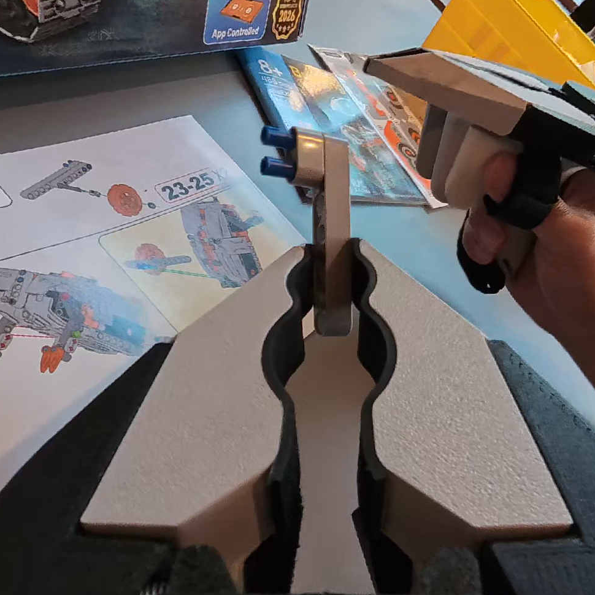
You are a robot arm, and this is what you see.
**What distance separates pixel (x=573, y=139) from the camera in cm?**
I'd say 19.1 centimeters.

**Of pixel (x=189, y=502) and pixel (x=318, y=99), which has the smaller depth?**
Pixel (x=189, y=502), I think.

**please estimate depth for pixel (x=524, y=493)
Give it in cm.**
6.6 centimeters or so.

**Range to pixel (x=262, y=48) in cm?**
The camera is 33.2 centimeters from pixel (x=262, y=48).

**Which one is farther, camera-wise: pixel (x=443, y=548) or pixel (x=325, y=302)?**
Pixel (x=325, y=302).

